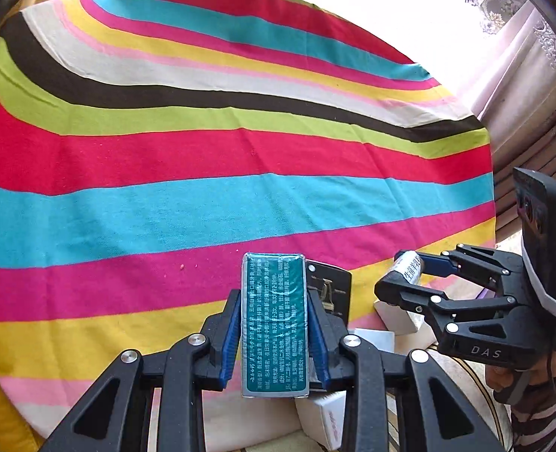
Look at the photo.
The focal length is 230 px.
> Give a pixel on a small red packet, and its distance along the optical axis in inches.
I'd need a view that shows the small red packet, and this one doesn't.
> For this image, is the camera closer to the spot at [151, 131] or not, when compared with the upright teal printed carton?
nope
> Let me know the depth of the spot at [332, 283].
5.9 inches
